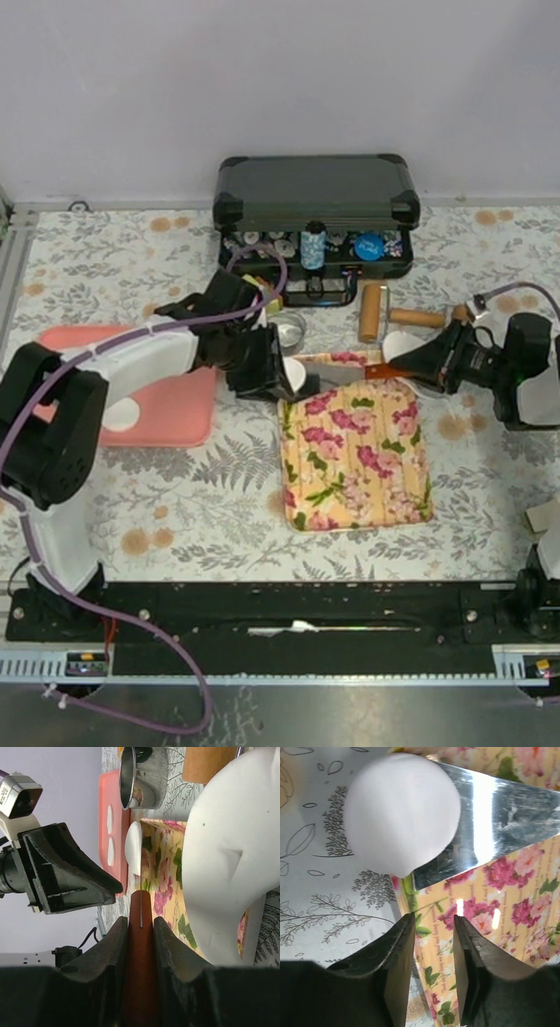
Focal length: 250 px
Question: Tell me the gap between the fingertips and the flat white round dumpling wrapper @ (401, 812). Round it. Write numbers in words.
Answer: Seven centimetres.

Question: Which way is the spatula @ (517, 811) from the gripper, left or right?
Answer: Right.

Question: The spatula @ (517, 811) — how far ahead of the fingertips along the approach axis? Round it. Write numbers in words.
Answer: Five centimetres.

